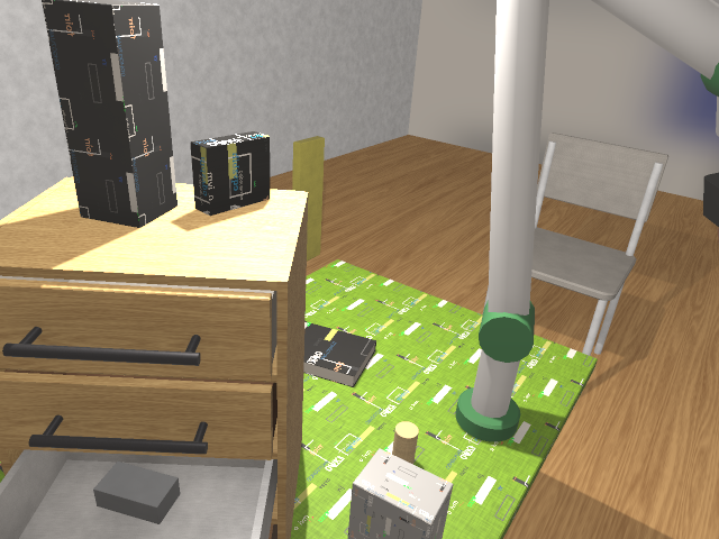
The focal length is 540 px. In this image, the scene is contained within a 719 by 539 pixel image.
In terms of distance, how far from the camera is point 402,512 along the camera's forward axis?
21.80 inches

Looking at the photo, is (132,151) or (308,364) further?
(308,364)

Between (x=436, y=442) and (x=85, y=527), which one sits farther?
(x=436, y=442)

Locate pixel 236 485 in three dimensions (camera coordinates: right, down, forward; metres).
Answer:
(-0.146, 0.256, 0.643)

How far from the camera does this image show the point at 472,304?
8.460 ft

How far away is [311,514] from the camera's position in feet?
2.447

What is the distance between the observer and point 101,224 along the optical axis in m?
0.553

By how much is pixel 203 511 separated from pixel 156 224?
324mm

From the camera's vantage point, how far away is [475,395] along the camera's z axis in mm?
899

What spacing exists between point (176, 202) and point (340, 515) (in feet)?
1.549

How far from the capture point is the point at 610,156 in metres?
2.001

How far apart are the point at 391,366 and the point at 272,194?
0.509m

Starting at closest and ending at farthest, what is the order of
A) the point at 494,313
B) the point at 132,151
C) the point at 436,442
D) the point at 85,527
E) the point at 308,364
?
the point at 132,151, the point at 85,527, the point at 494,313, the point at 436,442, the point at 308,364

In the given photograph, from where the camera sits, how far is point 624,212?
6.697 feet

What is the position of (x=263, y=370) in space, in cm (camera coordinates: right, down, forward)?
(-8.8, 9.2, 49.9)

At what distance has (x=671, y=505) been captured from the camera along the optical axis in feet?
5.270

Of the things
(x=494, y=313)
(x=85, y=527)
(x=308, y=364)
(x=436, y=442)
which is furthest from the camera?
(x=308, y=364)

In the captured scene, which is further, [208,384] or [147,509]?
[147,509]

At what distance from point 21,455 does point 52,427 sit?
0.106 meters

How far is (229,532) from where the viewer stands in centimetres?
58.7

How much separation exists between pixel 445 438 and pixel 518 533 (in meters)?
0.800

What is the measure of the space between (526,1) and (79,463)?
2.498 feet

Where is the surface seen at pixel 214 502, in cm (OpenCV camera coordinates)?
(-16.6, 26.6, 62.0)
